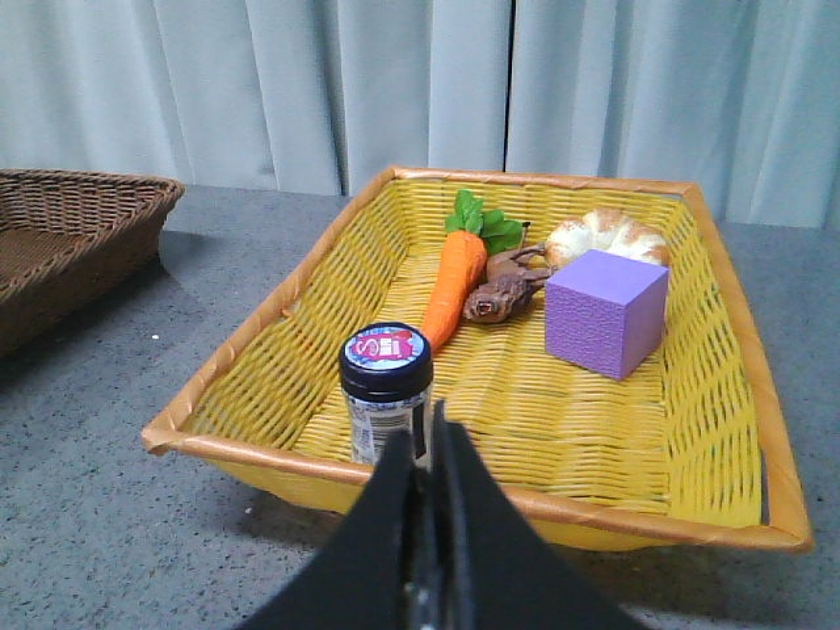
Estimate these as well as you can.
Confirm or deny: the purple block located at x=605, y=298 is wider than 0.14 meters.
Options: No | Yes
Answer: No
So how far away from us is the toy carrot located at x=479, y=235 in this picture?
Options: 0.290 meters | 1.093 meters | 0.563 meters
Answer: 0.563 meters
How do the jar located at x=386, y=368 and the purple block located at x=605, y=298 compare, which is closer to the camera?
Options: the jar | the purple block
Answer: the jar
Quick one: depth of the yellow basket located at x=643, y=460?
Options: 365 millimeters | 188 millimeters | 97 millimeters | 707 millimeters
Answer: 365 millimeters
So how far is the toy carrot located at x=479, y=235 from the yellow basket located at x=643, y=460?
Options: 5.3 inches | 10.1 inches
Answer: 10.1 inches
